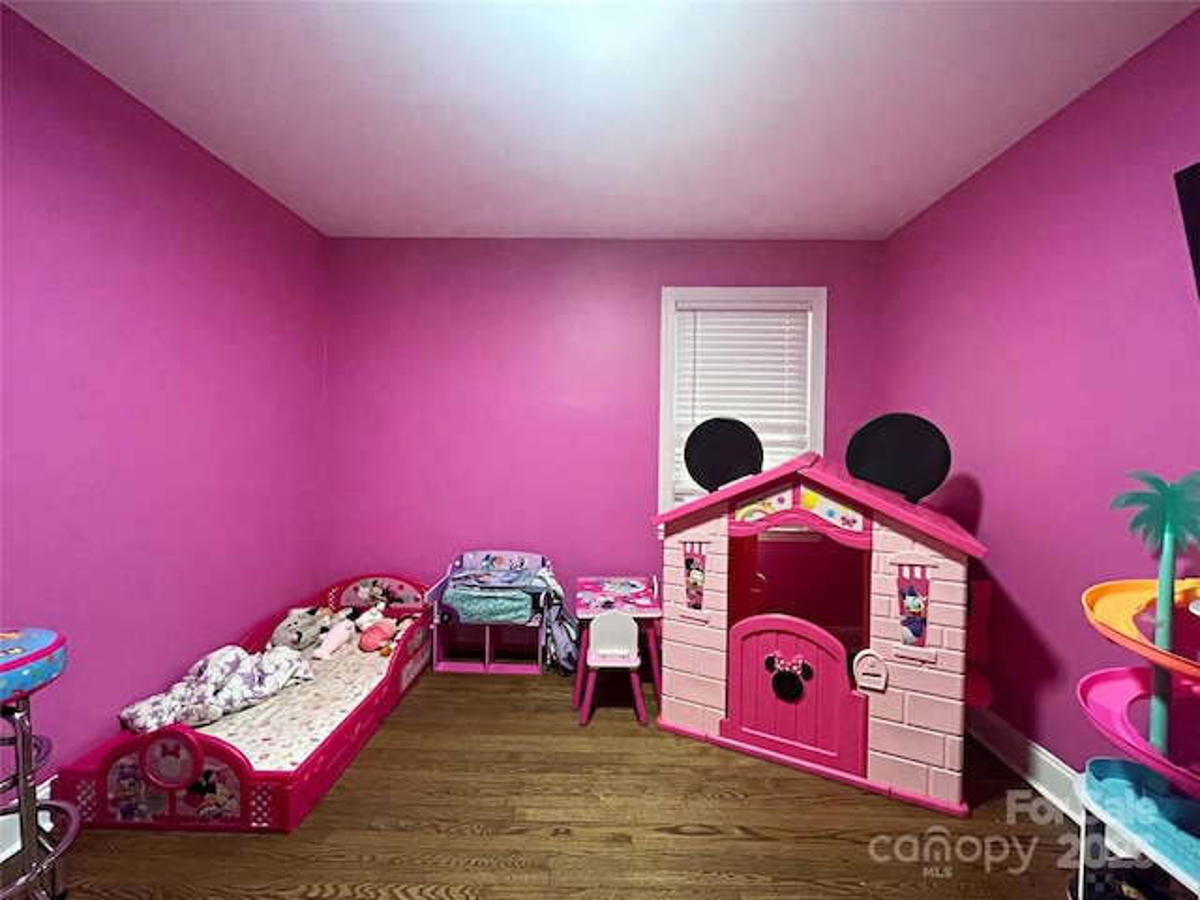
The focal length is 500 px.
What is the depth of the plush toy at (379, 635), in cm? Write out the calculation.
Opposite edges: (360, 650), (394, 621)
True size ≈ 23.5 cm
Size in pixels = √((394 - 360)² + (650 - 621)²) = 45 px
Distance = focal length × true size / size in pixels = 500 × 23.5 / 45 = 261.1 cm
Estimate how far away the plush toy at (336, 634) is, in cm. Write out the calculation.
Opposite edges: (355, 613), (313, 659)
True size ≈ 32.9 cm
Size in pixels = √((355 - 313)² + (659 - 613)²) = 62 px
Distance = focal length × true size / size in pixels = 500 × 32.9 / 62 = 265.3 cm
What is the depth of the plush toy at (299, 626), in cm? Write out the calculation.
Opposite edges: (266, 645), (333, 613)
True size ≈ 38.1 cm
Size in pixels = √((333 - 266)² + (645 - 613)²) = 74 px
Distance = focal length × true size / size in pixels = 500 × 38.1 / 74 = 257.4 cm
